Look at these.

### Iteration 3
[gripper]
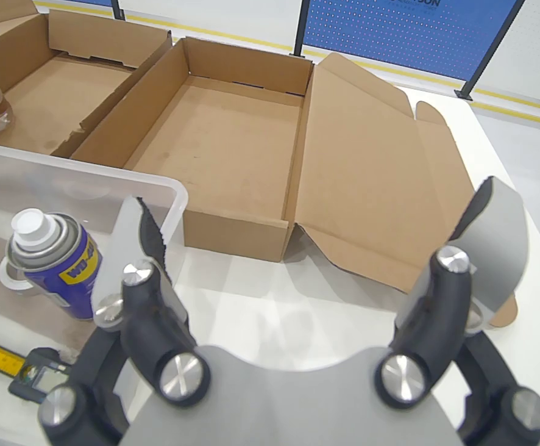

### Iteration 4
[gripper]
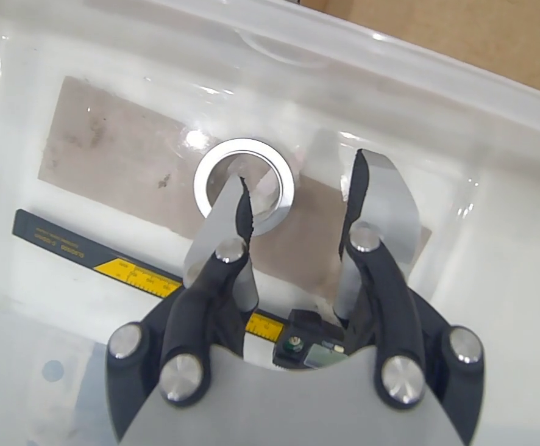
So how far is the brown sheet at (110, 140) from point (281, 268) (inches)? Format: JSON {"value_in": 4.6}
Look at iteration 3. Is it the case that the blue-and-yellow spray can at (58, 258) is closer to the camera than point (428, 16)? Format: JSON {"value": true}
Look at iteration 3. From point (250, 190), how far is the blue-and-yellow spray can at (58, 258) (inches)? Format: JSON {"value_in": 8.1}
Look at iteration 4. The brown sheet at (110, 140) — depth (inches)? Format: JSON {"value_in": 6.1}
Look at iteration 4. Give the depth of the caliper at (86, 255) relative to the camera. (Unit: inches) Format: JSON {"value_in": 6.7}
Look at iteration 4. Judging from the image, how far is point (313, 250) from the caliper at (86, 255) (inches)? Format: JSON {"value_in": 4.9}
